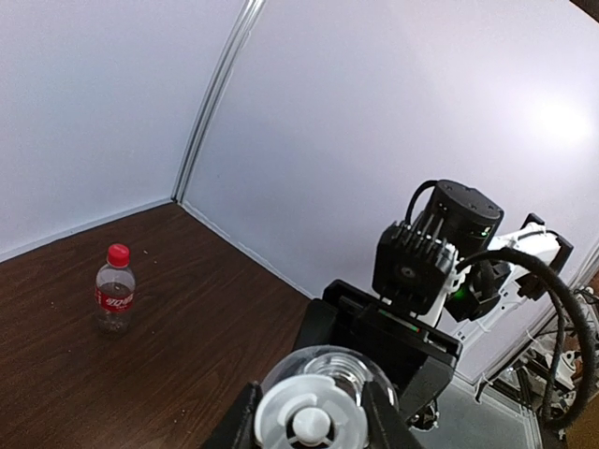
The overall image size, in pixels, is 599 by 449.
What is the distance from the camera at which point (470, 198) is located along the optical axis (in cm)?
22.2

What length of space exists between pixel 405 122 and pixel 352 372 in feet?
2.064

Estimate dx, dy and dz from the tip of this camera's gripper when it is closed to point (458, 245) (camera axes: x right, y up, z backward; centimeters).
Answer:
(10.8, 4.5, -11.8)

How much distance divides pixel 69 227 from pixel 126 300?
319mm

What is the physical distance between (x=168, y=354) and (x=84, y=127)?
1.462 ft

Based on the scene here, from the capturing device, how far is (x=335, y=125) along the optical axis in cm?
67.8

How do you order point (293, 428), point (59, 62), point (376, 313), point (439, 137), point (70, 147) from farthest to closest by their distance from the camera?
point (439, 137) → point (70, 147) → point (59, 62) → point (376, 313) → point (293, 428)

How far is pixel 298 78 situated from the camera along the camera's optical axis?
67.6 centimetres

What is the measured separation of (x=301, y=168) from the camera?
0.735 metres

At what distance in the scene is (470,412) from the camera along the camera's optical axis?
0.621 metres

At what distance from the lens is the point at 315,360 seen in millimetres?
99

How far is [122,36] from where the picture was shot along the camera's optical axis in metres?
0.427

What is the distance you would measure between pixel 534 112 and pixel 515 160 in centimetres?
11.6

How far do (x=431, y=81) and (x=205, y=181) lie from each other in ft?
2.085

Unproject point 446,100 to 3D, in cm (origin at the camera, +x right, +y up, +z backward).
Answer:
(29.2, 28.0, -57.6)

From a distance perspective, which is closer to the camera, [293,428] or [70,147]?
[293,428]

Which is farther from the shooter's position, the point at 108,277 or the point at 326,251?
the point at 326,251

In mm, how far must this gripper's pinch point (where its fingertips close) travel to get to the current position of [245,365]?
463

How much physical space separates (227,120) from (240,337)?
0.542 metres

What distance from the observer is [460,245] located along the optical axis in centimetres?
21.1

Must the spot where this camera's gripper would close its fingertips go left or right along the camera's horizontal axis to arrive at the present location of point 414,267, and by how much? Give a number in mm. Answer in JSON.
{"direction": "right", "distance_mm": 47}

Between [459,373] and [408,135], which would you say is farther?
[459,373]

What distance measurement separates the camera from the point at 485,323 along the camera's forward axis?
1.476 feet

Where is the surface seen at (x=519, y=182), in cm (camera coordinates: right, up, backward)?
(45.3, 11.0, -56.2)

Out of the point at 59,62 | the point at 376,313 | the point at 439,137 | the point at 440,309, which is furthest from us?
the point at 439,137

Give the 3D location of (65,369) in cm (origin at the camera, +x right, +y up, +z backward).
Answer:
(-34.8, -19.3, -33.1)

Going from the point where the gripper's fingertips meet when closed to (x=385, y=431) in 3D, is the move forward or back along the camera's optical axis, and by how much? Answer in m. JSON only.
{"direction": "back", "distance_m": 0.029}
